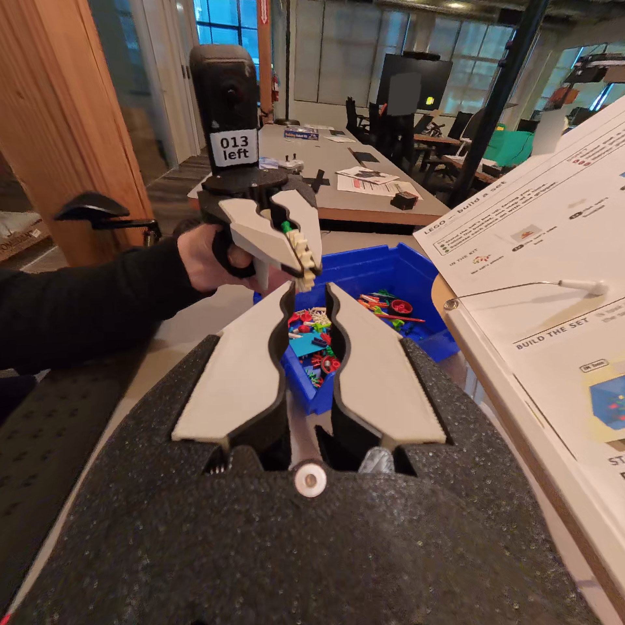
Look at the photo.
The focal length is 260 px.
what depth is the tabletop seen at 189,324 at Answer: Depth: 16.9 inches.
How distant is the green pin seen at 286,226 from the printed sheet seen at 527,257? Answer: Roughly 8.3 inches in a straight line.
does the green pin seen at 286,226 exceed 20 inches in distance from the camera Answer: No
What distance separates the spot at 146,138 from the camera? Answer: Approximately 131.4 inches.
